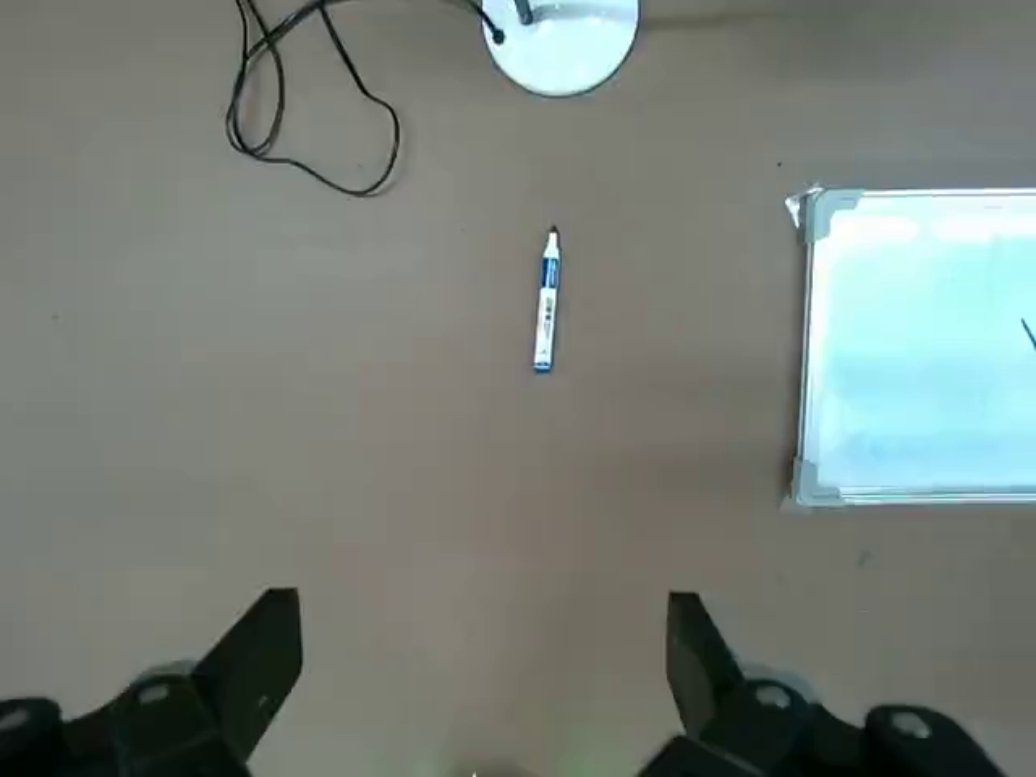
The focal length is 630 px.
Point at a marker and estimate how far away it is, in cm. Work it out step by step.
Location: (552, 254)
Endpoints: (541, 373), (553, 227)
Span in the image = √((553 − 541)² + (373 − 227)²) = 146 px
Real span ≈ 13.6 cm
Distance = focal length × real span ÷ span in the image = 630 × 13.6 ÷ 146 = 58.7 cm
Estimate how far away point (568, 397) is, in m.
0.61
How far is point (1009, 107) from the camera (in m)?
0.56
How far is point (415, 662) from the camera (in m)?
0.65
